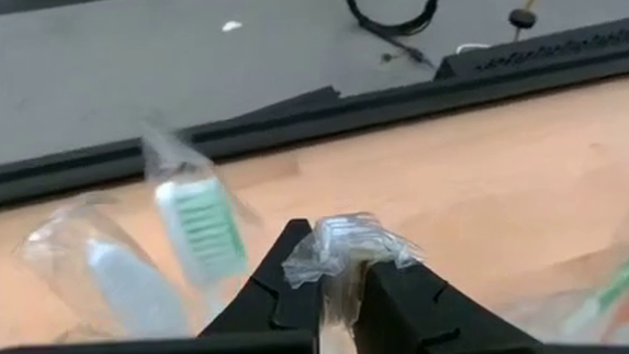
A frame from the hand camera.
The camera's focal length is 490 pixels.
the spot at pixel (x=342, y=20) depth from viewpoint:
155 centimeters.
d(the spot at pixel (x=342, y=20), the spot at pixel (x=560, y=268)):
137 centimeters.
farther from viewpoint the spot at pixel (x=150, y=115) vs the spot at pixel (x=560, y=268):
The spot at pixel (x=150, y=115).
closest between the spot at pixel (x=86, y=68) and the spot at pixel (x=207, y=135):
The spot at pixel (x=207, y=135).
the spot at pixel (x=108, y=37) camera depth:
141 centimeters.
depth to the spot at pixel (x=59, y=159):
27 centimeters.
